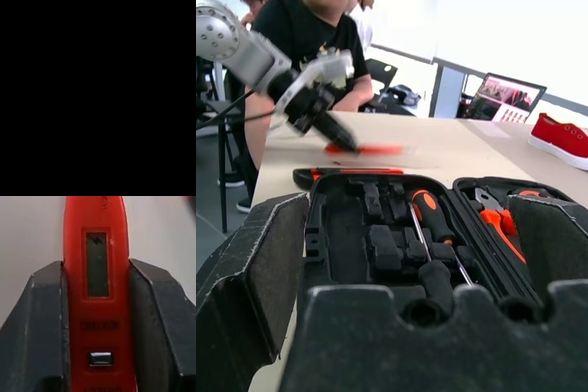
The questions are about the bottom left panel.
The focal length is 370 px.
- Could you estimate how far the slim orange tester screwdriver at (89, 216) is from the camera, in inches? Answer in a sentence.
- The slim orange tester screwdriver at (89, 216) has a depth from the camera of 3.6 in.
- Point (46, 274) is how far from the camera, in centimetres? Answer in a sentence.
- The estimated depth of point (46, 274) from the camera is 8.6 cm.
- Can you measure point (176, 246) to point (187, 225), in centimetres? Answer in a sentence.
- The 3D distance between point (176, 246) and point (187, 225) comes to 1.0 cm.
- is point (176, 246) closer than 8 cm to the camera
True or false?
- false
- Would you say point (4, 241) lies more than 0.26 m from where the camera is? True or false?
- false
